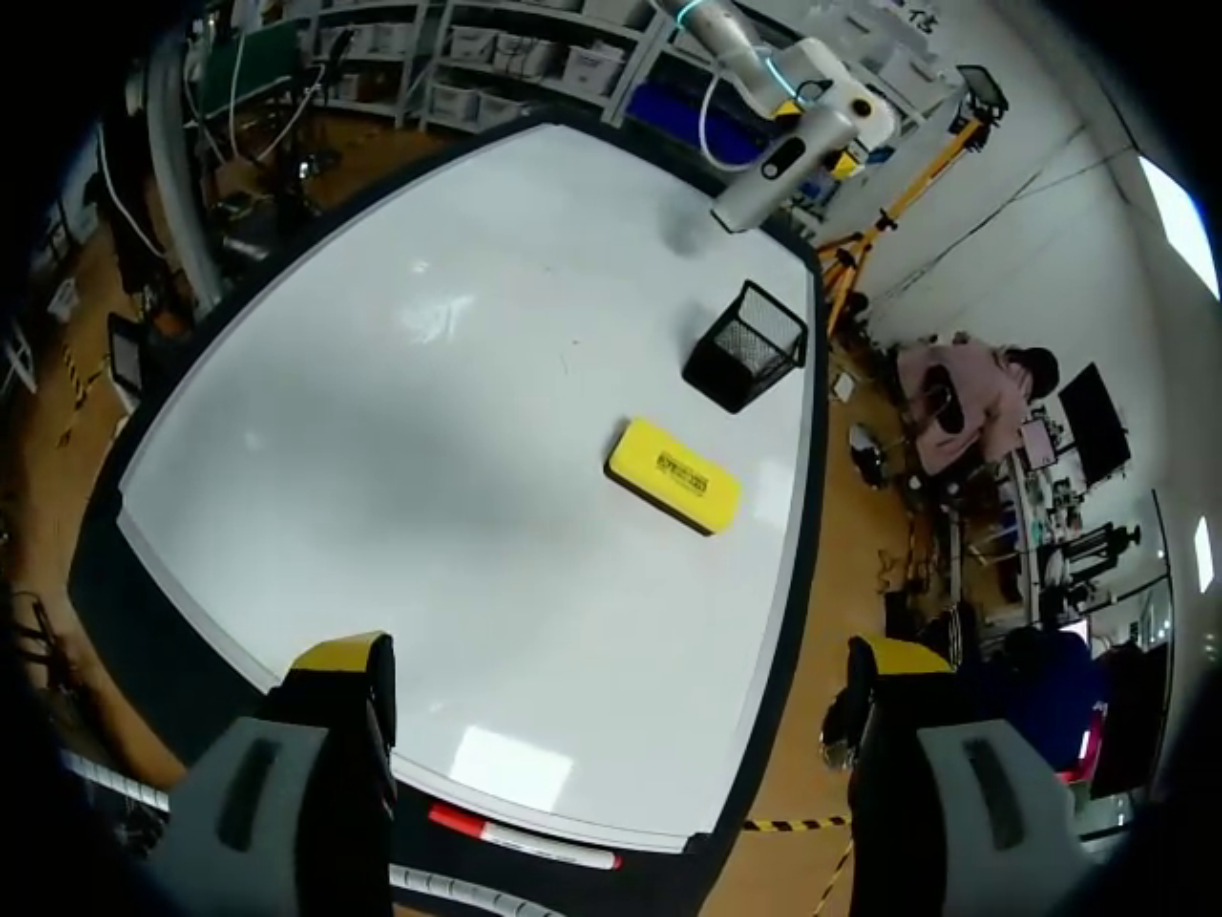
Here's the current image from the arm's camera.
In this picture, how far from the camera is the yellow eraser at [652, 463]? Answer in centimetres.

around 30.7 centimetres

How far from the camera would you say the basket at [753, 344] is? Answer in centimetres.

around 32.0 centimetres

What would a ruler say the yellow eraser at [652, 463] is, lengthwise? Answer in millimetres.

around 110 millimetres

